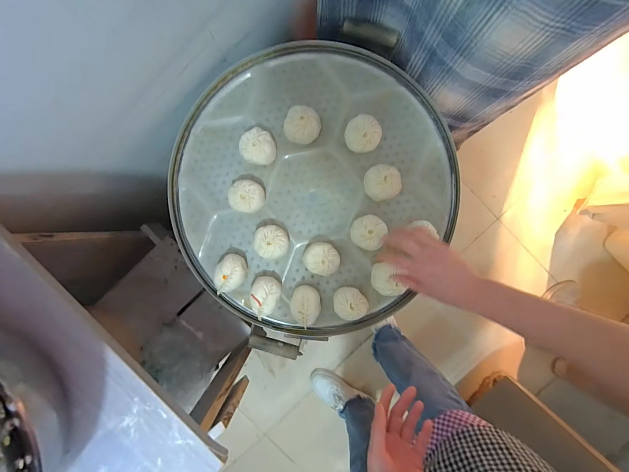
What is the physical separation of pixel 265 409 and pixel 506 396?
0.908 m

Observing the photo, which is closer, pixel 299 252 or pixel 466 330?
pixel 299 252

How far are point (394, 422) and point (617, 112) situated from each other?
131.6 cm

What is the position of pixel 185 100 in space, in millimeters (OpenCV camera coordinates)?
(-243, -254, 578)

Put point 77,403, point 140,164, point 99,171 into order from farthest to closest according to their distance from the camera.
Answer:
point 140,164
point 99,171
point 77,403

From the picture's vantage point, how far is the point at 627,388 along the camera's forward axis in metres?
0.323

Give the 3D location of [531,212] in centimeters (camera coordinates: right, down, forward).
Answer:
(79.6, -8.7, 113.2)

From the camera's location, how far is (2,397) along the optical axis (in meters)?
0.288

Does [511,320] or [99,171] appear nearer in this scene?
[511,320]

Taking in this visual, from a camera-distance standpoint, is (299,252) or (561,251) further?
(561,251)

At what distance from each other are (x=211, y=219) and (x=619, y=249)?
141.6 centimetres

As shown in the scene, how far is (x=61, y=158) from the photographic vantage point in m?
0.483

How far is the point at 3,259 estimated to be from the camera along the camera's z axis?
0.385 metres

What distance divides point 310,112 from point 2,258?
0.482m

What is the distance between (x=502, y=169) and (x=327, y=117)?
2.765ft

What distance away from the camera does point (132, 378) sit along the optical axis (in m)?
0.400

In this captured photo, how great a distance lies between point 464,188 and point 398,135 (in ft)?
2.152

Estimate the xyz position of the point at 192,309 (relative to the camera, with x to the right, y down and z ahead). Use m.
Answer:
(-0.293, 0.176, 0.738)

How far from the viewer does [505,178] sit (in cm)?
112.1

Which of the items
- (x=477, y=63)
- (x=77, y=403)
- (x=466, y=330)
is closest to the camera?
(x=77, y=403)

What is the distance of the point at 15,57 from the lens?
0.324m

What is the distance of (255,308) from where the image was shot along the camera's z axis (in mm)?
571

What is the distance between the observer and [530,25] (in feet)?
1.263
